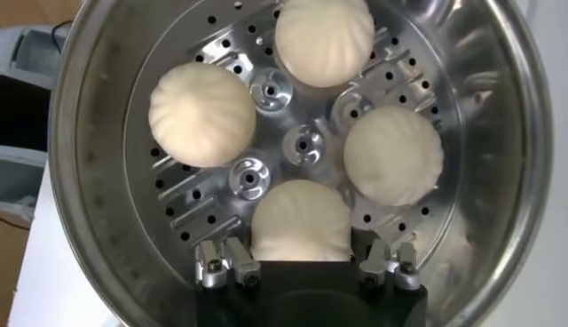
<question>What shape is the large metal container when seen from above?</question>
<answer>Round</answer>
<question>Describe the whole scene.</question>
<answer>A wrist or gripper camera looks down into a shiny metal steamer with holes in its base. Four pale buns sit inside it, and a dark gripper with metal fingers reaches in from the bottom edge. Part of a white surface and some grey items can be seen outside the rim.</answer>
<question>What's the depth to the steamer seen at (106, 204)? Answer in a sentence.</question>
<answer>From the lens, the steamer seen at (106, 204) is about 0.194 m away.</answer>
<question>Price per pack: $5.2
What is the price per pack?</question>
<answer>$5.2</answer>
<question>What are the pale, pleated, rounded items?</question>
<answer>They look like steamed buns.</answer>
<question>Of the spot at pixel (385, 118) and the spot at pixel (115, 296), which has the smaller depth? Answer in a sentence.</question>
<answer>Looking at the spot at pixel (385, 118) and the spot at pixel (115, 296), what sits nearer the lens is the spot at pixel (115, 296).</answer>
